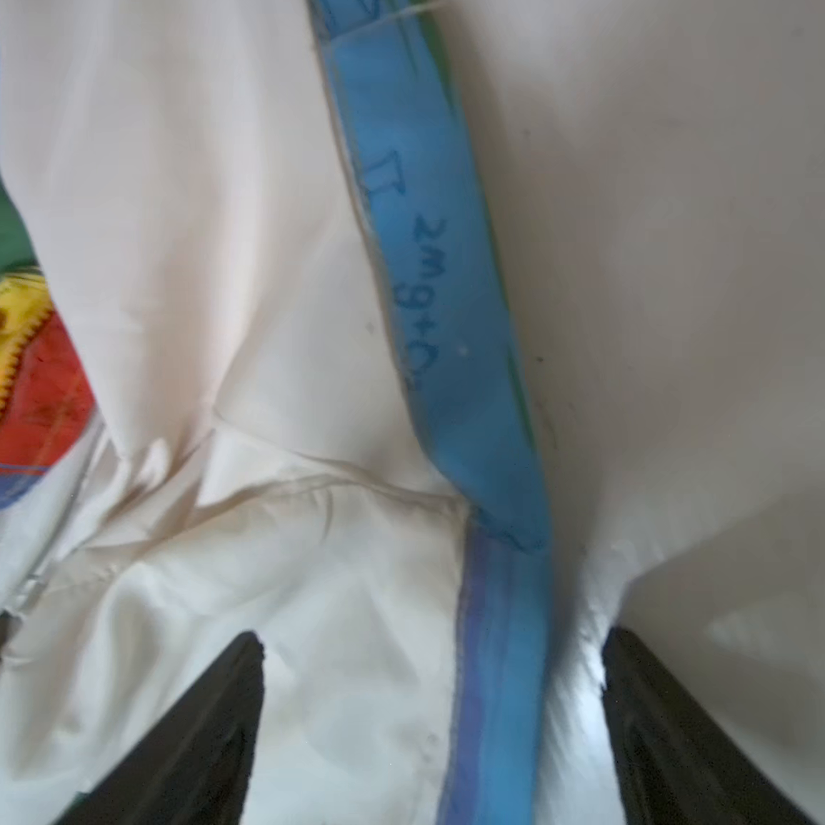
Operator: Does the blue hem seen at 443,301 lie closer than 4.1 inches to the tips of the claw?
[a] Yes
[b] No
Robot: a
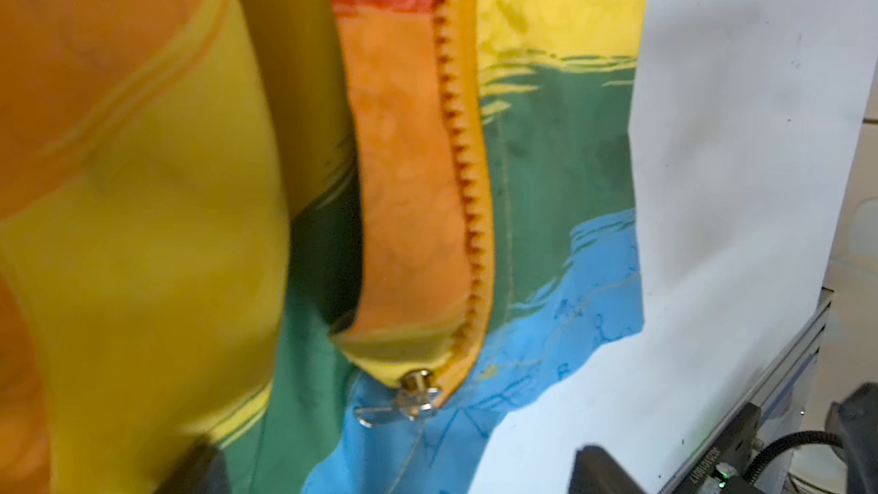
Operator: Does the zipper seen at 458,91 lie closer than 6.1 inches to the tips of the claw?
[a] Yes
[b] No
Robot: a
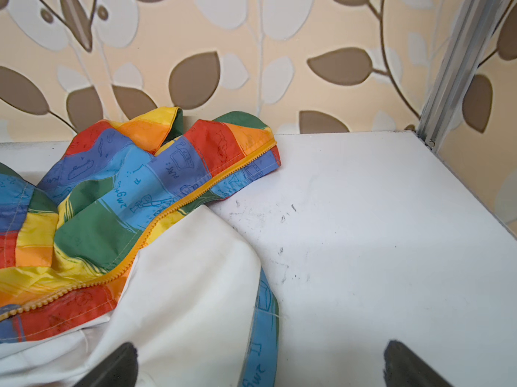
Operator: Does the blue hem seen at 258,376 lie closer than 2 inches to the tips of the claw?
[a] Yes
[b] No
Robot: b
